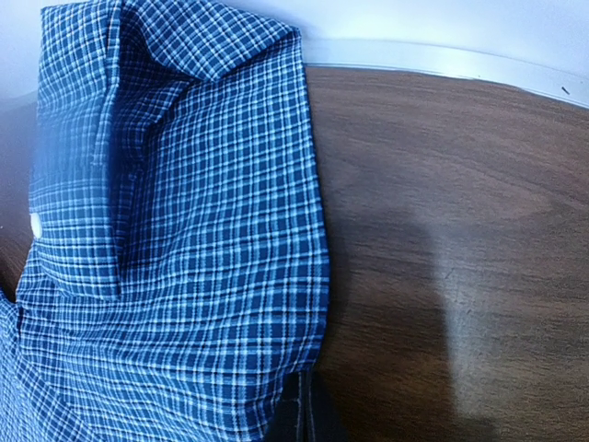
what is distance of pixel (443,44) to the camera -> about 0.121 meters
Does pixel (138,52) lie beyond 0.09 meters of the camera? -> yes
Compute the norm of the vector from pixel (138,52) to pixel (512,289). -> about 0.182 meters
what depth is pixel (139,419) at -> about 0.100 meters
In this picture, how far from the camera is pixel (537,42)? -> about 0.097 meters
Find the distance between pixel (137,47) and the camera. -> about 0.117 meters
